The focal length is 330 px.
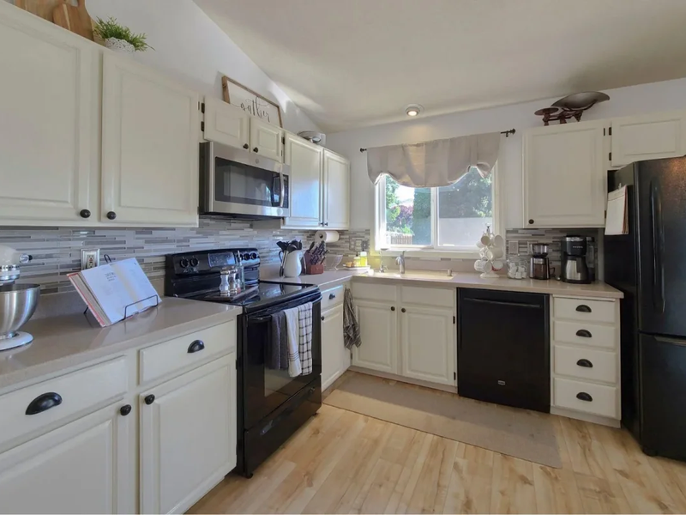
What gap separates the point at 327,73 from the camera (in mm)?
2654

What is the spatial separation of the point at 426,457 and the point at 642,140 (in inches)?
97.4

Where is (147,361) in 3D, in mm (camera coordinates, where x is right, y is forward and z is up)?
(-733, 1228, -391)

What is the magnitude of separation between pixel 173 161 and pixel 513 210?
8.68ft

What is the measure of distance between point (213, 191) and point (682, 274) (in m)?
2.61

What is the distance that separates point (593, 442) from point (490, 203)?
1907mm

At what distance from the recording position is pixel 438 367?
2598 mm

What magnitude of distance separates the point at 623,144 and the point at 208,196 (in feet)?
8.94

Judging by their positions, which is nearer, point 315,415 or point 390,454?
point 390,454

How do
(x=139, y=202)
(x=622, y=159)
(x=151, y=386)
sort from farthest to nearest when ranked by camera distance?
(x=622, y=159)
(x=139, y=202)
(x=151, y=386)

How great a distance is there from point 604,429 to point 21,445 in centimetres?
291

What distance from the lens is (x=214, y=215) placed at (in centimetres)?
223

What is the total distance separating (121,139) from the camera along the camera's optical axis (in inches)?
57.0

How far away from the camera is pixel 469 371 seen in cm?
249

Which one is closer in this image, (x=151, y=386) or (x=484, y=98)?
(x=151, y=386)

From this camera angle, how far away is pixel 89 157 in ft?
4.42

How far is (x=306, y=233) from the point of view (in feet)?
11.1

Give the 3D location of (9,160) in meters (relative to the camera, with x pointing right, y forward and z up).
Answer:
(-1.16, 1.13, 0.34)

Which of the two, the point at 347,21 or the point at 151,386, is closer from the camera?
the point at 151,386

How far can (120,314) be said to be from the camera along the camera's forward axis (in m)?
1.39

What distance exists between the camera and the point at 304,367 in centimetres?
199

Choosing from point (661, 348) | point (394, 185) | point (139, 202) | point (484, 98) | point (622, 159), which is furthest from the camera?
point (394, 185)

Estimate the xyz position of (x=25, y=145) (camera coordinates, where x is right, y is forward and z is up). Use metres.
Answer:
(-1.14, 1.17, 0.40)
